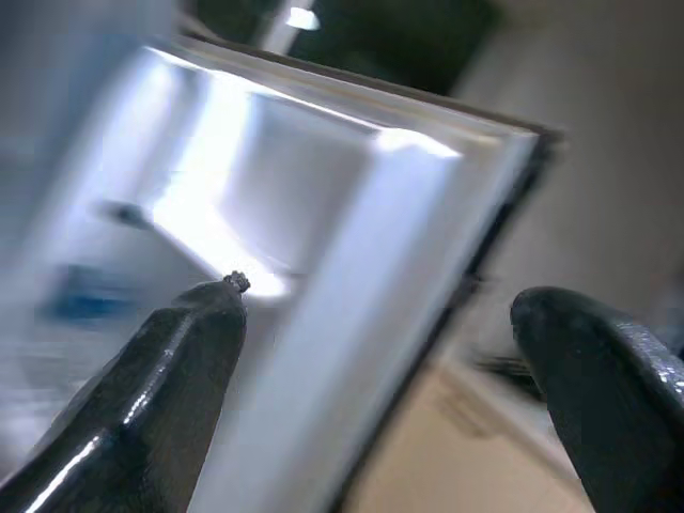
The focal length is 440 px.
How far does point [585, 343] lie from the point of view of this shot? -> 7.5 centimeters
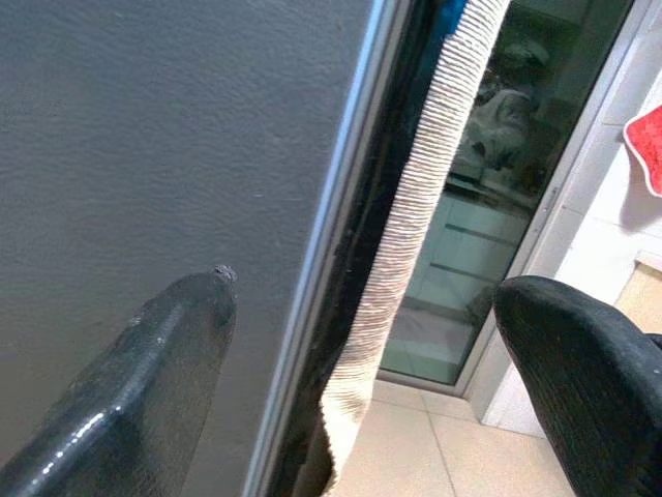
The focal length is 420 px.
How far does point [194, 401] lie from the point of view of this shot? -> 7.6 centimeters
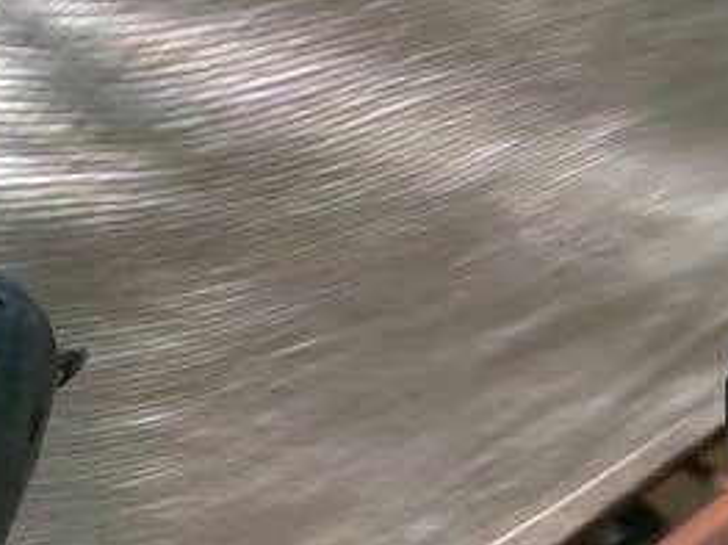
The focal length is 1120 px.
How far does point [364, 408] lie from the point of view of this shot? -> 20.2 centimeters
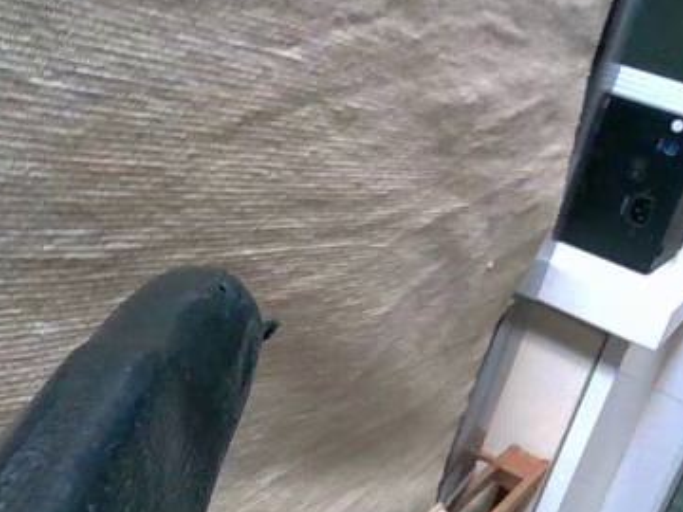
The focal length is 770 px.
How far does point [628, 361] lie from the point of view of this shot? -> 62.9 centimeters
